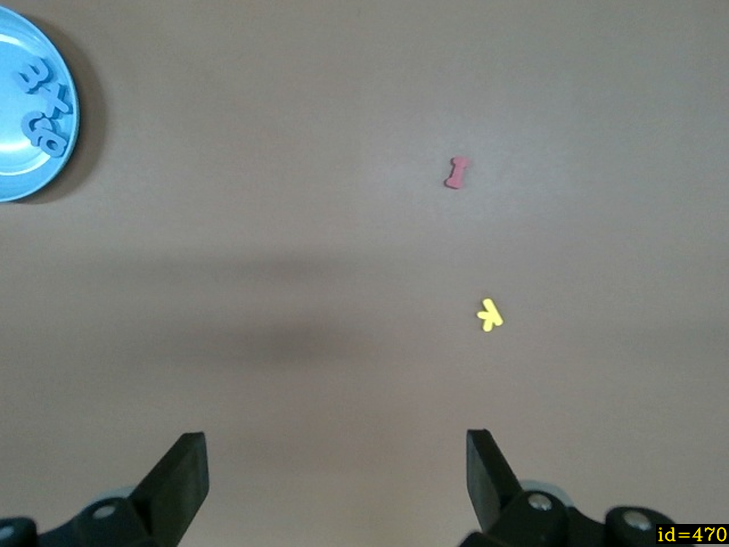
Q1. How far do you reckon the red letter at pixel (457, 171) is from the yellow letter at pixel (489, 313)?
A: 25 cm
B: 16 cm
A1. B

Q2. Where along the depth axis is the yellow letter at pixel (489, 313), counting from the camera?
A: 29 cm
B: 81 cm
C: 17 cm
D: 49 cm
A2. D

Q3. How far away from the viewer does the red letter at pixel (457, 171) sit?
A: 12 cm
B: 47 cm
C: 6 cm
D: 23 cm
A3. B

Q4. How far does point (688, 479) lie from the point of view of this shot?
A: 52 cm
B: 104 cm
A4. A

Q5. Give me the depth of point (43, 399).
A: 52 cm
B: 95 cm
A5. A

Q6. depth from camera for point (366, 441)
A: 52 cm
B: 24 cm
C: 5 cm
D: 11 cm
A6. A

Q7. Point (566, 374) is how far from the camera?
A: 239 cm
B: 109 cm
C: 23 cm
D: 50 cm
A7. D

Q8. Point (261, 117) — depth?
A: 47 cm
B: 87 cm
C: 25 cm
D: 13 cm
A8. A

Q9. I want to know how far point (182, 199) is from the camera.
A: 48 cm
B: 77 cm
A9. A

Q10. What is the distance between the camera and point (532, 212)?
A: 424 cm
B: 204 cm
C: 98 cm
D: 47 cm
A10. D

